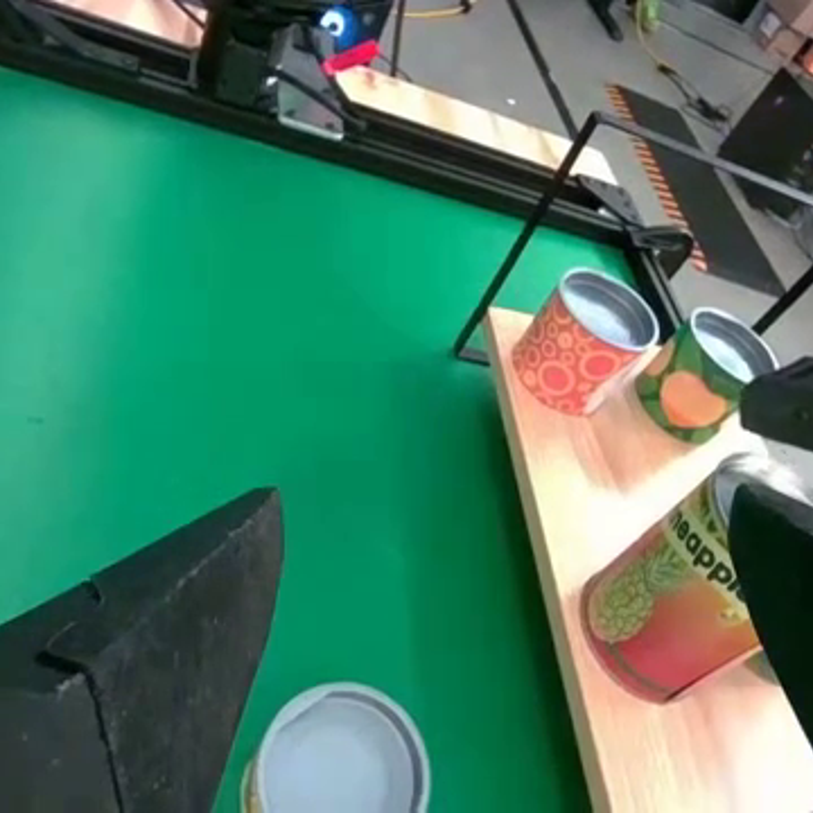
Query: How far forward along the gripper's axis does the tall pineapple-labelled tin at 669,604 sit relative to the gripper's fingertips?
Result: Roughly 15.6 centimeters ahead of the tips.
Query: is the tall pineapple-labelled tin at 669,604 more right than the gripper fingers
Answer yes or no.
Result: yes
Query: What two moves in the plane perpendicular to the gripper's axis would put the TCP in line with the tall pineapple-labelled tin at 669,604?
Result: It's 7.6 centimeters to the right and 12.5 centimeters down.
